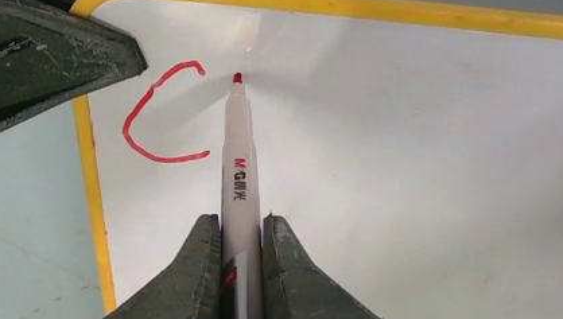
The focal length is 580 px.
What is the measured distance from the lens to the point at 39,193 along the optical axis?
0.39 m

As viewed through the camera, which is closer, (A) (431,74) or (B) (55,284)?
(A) (431,74)

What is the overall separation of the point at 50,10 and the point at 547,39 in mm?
156

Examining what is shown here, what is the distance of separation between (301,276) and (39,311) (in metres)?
0.33

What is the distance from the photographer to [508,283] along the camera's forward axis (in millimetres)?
245

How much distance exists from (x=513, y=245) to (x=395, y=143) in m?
0.07

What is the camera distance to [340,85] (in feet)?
0.64

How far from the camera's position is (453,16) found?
7.05 inches

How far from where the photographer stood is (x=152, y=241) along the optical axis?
9.60 inches

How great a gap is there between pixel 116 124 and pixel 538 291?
184mm

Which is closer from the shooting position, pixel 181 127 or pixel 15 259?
pixel 181 127

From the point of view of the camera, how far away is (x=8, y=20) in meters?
0.18

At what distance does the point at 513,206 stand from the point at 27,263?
305 millimetres

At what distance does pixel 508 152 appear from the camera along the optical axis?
208 millimetres

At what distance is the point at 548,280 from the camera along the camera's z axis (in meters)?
0.24

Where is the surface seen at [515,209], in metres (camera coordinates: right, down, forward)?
(0.087, 0.019, 0.223)

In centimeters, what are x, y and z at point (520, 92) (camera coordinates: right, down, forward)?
(7.8, -2.2, 19.4)

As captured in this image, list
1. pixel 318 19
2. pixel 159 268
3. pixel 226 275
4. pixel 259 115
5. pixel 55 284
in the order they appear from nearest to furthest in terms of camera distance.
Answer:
pixel 226 275, pixel 318 19, pixel 259 115, pixel 159 268, pixel 55 284

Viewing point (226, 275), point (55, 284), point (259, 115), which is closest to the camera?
point (226, 275)

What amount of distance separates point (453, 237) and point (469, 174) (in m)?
0.03

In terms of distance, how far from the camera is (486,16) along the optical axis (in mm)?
179

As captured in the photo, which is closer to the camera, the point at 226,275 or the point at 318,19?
the point at 226,275

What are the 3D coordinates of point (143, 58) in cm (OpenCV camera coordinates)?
(-4.7, -3.4, 19.3)
